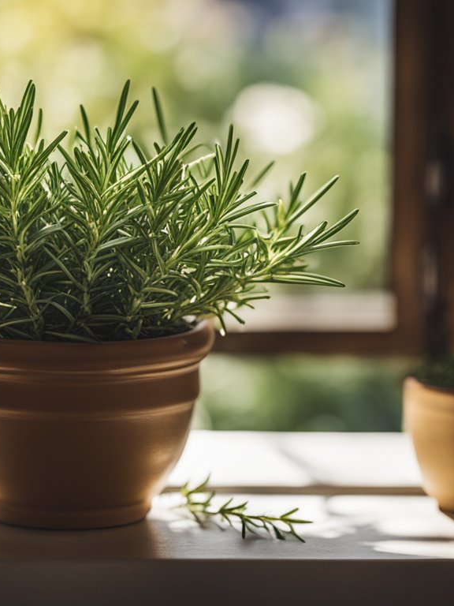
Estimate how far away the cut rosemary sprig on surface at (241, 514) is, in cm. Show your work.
Opposite edges: (177, 493), (303, 538)
Real size ≈ 11.0 cm
Size in pixels = √((303 − 177)² + (538 − 493)²) = 134 px
Focal length ≈ 870 px
Depth = focal length × real size / size in pixels = 870 × 11.0 / 134 = 71.4 cm
